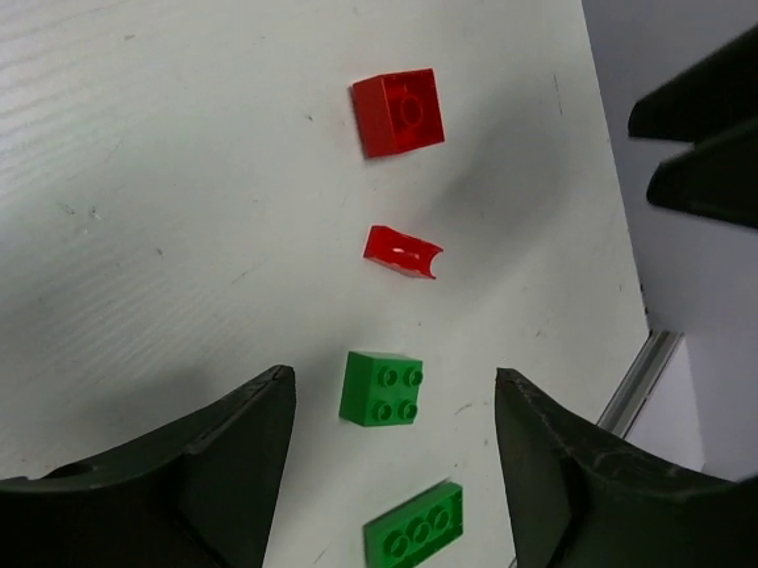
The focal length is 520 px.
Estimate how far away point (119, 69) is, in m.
0.162
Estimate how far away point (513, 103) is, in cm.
30.5
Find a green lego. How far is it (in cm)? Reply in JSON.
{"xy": [416, 529], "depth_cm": 27.5}
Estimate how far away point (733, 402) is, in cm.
57.3
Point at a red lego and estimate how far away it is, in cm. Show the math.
Pixel: (396, 105)
Opposite edges: (356, 120), (438, 105)
Size in the image = sqrt((438 - 356)^2 + (120 - 105)^2) = 83 px
Actual size ≈ 3.7 cm
Depth = focal length * actual size / size in the image = 520 * 3.7 / 83 = 23.2 cm
